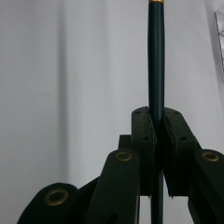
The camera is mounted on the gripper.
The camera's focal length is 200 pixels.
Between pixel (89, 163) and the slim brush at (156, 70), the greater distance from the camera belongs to pixel (89, 163).
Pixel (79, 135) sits 189 mm from the camera.
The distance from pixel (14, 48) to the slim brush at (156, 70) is 150 mm.
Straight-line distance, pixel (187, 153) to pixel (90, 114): 135 mm.
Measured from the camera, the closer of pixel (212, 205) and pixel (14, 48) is pixel (212, 205).
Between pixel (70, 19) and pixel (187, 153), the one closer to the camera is pixel (187, 153).
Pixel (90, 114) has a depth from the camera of 196 mm.
